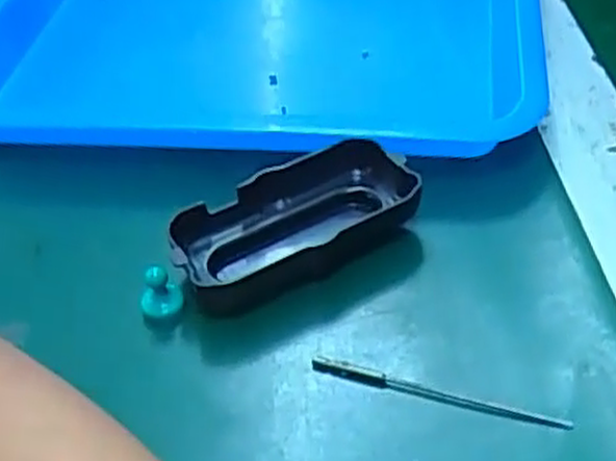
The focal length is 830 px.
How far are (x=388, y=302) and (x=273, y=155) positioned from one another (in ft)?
0.374

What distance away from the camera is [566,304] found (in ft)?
1.111

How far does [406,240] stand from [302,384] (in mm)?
89

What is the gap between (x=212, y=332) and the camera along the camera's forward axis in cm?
35.6

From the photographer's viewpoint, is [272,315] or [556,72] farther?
[556,72]

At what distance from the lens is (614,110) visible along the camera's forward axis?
1.422 ft

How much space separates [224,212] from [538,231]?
142mm

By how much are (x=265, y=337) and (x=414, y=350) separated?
0.205ft

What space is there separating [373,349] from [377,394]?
0.069ft

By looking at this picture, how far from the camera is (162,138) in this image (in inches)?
16.68

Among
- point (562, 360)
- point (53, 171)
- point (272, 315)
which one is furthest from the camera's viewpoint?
point (53, 171)

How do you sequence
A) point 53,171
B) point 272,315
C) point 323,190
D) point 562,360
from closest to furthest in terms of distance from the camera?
1. point 562,360
2. point 272,315
3. point 323,190
4. point 53,171

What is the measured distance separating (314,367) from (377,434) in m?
0.039

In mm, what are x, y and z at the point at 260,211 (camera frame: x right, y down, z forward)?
(-22, -9, 387)

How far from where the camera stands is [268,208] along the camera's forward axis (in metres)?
0.389

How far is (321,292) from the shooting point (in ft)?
1.185

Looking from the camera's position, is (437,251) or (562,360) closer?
(562,360)

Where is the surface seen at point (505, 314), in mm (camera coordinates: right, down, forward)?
(80, 34, 340)

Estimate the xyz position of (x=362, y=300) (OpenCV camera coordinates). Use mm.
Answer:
(24, 30, 361)

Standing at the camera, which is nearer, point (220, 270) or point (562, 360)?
point (562, 360)

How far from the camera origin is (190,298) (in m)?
0.361

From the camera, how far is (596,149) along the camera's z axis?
1.366 feet

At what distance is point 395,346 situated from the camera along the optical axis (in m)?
0.336
